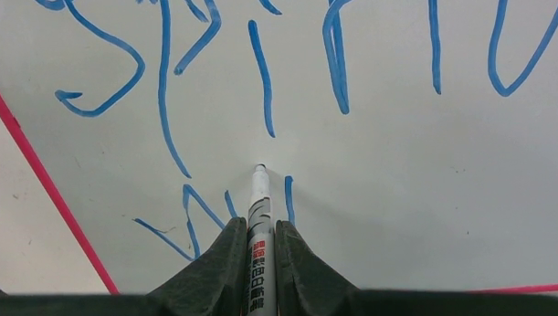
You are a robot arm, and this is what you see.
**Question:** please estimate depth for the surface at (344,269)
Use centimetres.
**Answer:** It's about 23.3 centimetres away.

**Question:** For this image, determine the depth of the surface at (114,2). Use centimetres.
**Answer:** Close to 14.8 centimetres.

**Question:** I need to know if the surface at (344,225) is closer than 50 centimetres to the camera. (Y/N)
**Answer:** Y

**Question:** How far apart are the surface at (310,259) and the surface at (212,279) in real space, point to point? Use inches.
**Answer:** Estimated: 1.0 inches.

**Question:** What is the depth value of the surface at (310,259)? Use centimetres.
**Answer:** 9.8 centimetres from the camera.

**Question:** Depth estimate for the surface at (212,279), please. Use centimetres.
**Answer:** About 8.5 centimetres from the camera.

